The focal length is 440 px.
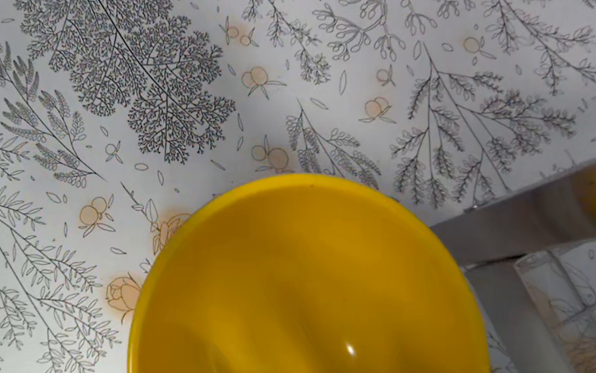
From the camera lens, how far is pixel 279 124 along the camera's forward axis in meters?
0.25

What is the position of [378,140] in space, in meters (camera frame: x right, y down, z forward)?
(0.041, -0.023, 0.264)

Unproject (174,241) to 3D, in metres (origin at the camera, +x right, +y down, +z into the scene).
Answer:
(-0.038, 0.016, 0.132)

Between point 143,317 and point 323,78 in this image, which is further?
point 323,78

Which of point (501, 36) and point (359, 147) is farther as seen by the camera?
point (501, 36)

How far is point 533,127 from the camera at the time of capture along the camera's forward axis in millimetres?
285

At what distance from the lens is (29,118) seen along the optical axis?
221mm

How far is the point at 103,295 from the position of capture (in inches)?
8.21

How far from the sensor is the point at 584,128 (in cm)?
29.2

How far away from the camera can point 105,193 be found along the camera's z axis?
22.1cm

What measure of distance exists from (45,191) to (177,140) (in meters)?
0.08

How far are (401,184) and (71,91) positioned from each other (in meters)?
0.19

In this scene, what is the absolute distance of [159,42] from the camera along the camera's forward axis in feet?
0.82

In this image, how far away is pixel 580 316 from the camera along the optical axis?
0.861 feet

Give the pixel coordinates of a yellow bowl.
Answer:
(306, 330)

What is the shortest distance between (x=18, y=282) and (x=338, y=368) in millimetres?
160

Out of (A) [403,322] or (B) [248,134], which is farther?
(B) [248,134]

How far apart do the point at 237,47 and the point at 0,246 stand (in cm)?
17.0
